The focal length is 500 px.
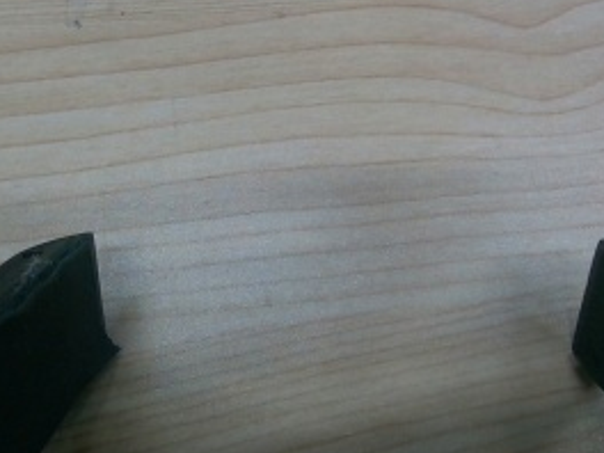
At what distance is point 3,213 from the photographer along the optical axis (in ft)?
0.359

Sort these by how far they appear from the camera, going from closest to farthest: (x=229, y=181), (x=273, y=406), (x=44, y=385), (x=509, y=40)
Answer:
1. (x=44, y=385)
2. (x=273, y=406)
3. (x=229, y=181)
4. (x=509, y=40)

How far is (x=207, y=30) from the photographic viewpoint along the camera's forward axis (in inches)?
5.30

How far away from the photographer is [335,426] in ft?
0.301

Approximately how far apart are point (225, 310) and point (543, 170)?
80mm

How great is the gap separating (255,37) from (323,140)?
3.8cm

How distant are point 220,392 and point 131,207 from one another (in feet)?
0.151

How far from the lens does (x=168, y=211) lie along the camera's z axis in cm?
11.1

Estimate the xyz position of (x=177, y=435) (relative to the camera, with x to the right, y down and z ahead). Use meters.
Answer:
(-0.023, 0.039, 0.090)

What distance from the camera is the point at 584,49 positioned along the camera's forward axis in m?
0.134

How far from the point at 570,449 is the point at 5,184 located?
0.130m

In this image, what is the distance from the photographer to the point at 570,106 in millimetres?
125

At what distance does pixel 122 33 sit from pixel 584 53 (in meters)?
0.123

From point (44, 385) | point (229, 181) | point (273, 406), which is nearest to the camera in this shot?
point (44, 385)

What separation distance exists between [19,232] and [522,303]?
109 mm

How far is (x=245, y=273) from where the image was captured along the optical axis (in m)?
0.105

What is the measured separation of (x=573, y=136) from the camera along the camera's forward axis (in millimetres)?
121

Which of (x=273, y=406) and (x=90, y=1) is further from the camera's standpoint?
(x=90, y=1)

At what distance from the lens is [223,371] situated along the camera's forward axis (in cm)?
9.6

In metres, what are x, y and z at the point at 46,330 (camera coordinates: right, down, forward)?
(-0.036, 0.015, 0.070)

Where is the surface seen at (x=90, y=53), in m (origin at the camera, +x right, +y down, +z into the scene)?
(-0.056, -0.045, 0.131)

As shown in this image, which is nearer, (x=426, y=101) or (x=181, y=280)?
(x=181, y=280)

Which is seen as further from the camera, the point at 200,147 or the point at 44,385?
the point at 200,147
